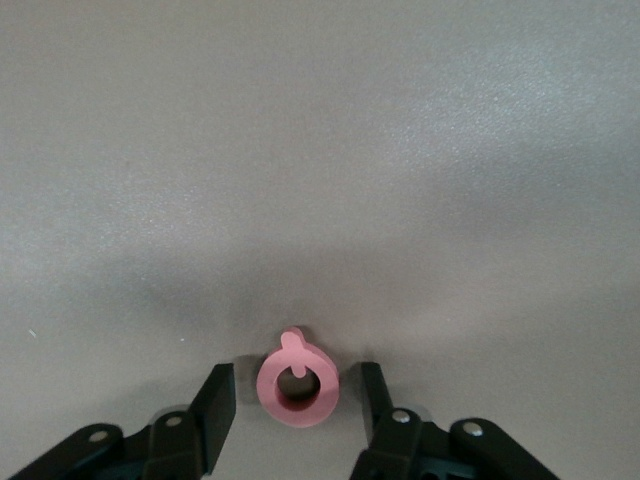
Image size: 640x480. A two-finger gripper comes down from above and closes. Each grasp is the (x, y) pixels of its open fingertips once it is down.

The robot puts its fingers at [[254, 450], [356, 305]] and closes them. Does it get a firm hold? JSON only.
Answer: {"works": true}

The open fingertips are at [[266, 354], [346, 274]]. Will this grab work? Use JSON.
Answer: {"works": false, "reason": "finger_hits_object"}

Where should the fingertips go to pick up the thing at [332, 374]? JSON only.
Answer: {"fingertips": [[236, 356], [364, 403]]}

